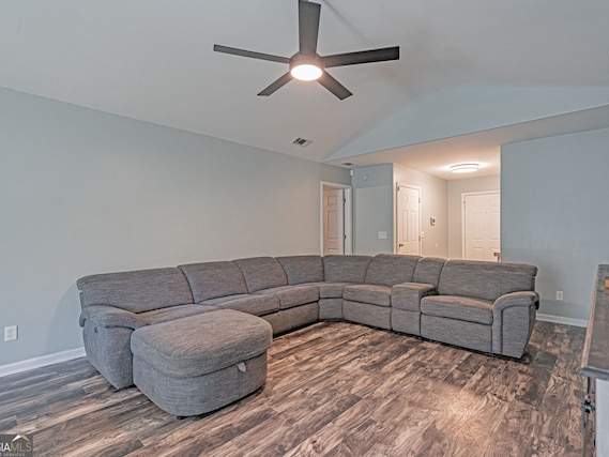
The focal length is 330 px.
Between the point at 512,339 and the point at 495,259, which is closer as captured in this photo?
the point at 512,339

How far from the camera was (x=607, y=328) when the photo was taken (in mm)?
1003

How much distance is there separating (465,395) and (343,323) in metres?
2.06

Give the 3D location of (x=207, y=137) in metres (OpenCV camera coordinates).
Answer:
(-1.31, -1.22, 4.41)

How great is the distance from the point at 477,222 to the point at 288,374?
6.35 m

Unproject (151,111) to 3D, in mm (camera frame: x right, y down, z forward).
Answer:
(-1726, -1315, 3703)

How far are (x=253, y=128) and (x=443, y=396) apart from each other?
376 cm

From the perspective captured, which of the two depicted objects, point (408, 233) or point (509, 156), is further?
point (408, 233)

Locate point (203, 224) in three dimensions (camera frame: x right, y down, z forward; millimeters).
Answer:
(-1341, -57, 4370)

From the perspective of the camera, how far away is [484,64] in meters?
3.38

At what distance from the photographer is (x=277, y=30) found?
2.91m

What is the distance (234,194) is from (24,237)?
7.83ft

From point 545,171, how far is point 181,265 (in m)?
4.95

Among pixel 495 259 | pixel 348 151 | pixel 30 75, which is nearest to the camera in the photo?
pixel 30 75

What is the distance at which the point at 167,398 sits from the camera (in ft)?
7.38

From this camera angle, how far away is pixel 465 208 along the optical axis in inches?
304

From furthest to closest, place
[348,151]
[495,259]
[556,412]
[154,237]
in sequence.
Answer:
[495,259]
[348,151]
[154,237]
[556,412]

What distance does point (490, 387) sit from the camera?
261 centimetres

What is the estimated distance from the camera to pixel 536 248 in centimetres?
455

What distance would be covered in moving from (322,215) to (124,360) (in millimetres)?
4217

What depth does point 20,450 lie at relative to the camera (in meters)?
1.93

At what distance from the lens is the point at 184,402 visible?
2213 millimetres

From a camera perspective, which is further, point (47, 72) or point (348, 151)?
point (348, 151)
